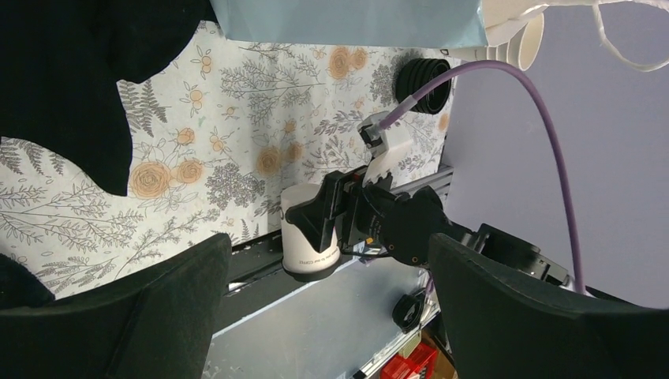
Query: Distance of the spot at pixel (16,252) from camera < 23 inches?
Result: yes
Query: the depth at the spot at pixel (361,148) (inches)? A rough figure will do. Use a full sentence.
Result: The distance between the lens and the spot at pixel (361,148) is 23 inches.
Query: Depth of the spot at pixel (635,126) from the viewer (inches)? A rough figure will do. Use a full sentence.
Result: The camera sees the spot at pixel (635,126) at a depth of 24 inches.
Query: How far off is the spot at pixel (315,97) from whoever took this picture (inches)? A rough figure will do. Use a full sentence.
Result: The distance from the camera to the spot at pixel (315,97) is 18 inches.
Query: From the spot at pixel (351,308), how far is the spot at pixel (499,85) (inches)? A rough figure will do. Use a full sentence.
Result: The spot at pixel (499,85) lies at a distance from the spot at pixel (351,308) of about 23 inches.
Query: distance camera the spot at pixel (351,308)
Report lengths in inches. A rough figure will do. Use a full sentence.
Result: The camera is separated from the spot at pixel (351,308) by 29 inches.
